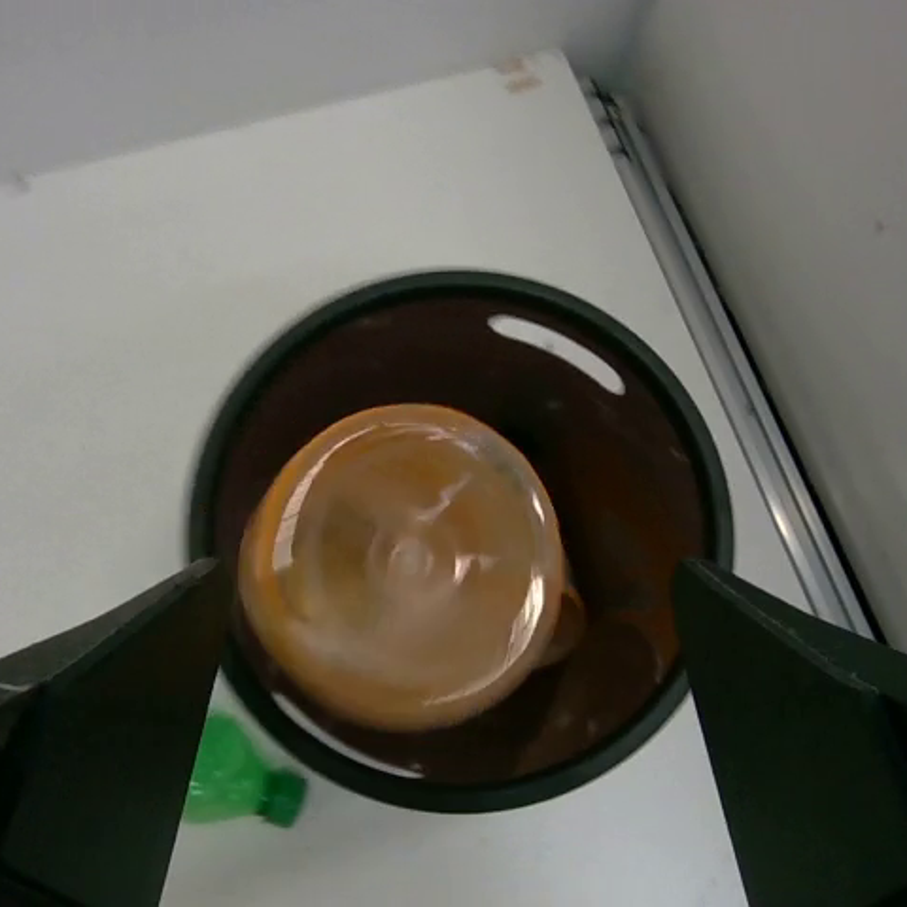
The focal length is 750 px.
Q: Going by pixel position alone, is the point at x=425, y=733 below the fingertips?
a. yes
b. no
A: a.
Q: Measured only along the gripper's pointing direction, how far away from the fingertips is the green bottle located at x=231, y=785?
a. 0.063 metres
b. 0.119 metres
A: a.
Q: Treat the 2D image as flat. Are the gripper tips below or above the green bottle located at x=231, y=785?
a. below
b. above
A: b.
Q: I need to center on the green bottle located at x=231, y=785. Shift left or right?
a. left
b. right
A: a.
